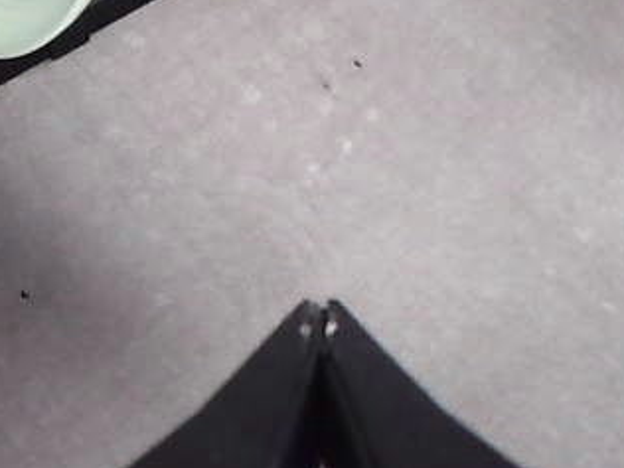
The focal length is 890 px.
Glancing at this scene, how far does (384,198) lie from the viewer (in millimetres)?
462

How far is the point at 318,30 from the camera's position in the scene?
1.655ft

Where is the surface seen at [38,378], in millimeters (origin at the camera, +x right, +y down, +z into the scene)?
(-120, 63, 404)

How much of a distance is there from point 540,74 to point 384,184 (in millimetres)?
123

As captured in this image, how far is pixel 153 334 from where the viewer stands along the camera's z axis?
41.9 centimetres

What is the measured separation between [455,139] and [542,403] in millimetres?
145

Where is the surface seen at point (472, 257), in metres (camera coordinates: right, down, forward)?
(0.081, 0.012, 0.454)

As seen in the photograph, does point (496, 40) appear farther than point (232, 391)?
Yes

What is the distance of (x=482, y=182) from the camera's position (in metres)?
0.474

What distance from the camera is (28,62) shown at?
46.8cm

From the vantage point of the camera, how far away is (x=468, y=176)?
18.68 inches

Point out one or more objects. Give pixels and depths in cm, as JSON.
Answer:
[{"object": "grey speckled tabletop", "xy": [504, 68], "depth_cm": 50.8}]

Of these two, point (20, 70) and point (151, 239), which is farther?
point (20, 70)

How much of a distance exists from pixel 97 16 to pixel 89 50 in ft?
0.061

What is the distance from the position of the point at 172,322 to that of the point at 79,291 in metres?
0.046

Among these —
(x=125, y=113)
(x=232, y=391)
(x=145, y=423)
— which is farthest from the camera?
(x=125, y=113)

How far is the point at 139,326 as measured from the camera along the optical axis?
16.52 inches

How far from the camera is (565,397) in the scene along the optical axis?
0.431 meters
